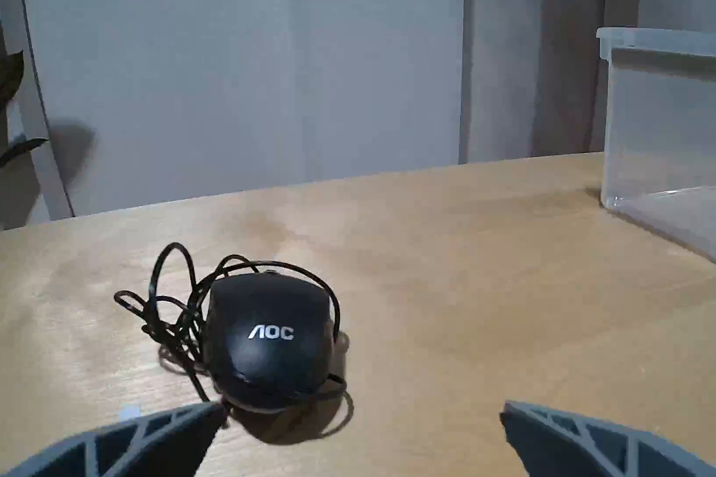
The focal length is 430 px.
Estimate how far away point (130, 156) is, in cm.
127.7
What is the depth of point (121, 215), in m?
0.424
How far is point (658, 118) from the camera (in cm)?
30.5
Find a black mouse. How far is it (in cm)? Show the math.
Location: (267, 329)
Endpoints: (203, 333), (332, 351)
Size in the image = sqrt((332 - 203)^2 + (351 - 333)^2) = 130 px
Actual size: about 5.2 cm
Distance from the camera = focal length * actual size / size in the image = 430 * 5.2 / 130 = 17.2 cm
